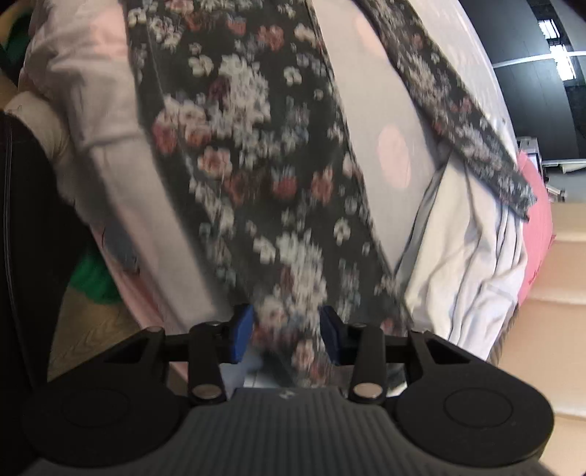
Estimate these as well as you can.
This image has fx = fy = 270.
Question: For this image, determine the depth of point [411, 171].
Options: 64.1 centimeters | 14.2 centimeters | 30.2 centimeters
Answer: 30.2 centimeters

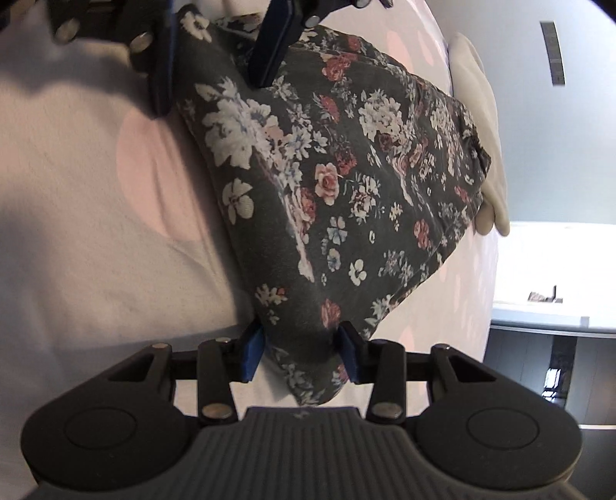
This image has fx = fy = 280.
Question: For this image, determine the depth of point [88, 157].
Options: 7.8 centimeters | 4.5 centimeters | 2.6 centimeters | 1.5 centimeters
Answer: 7.8 centimeters

